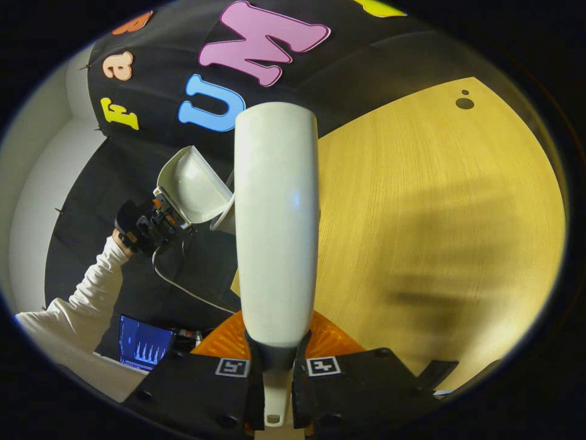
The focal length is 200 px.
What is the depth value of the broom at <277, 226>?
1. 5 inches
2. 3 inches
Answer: 2. 3 inches
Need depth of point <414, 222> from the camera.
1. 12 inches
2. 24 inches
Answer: 1. 12 inches
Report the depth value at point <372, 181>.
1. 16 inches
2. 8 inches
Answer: 1. 16 inches
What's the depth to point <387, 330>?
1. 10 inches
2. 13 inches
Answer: 1. 10 inches
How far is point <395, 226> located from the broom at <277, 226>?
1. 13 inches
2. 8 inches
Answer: 1. 13 inches
